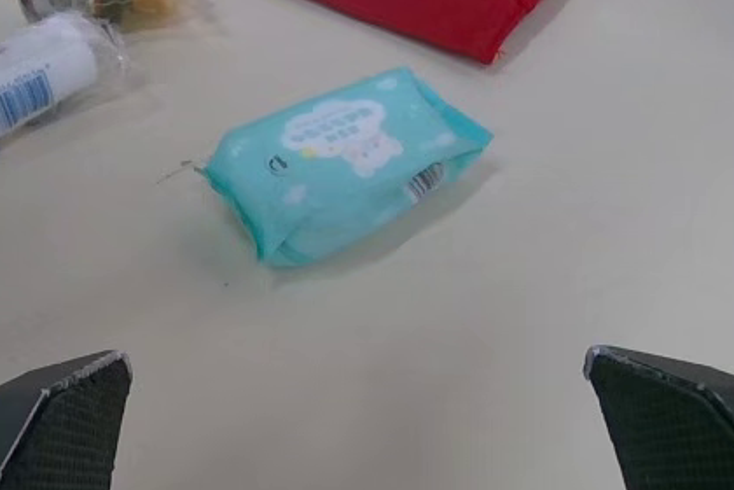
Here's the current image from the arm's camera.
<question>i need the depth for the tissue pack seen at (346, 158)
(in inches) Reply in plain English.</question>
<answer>Approximately 8.3 inches.</answer>
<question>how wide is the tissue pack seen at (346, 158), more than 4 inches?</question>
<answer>no</answer>
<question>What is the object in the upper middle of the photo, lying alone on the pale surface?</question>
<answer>A teal soft pack, like tissues or wipes</answer>
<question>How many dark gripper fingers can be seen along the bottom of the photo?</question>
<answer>Two</answer>
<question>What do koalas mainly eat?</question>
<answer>Koalas mainly eat eucalyptus leaves.</answer>
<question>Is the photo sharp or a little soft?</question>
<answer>A little soft</answer>
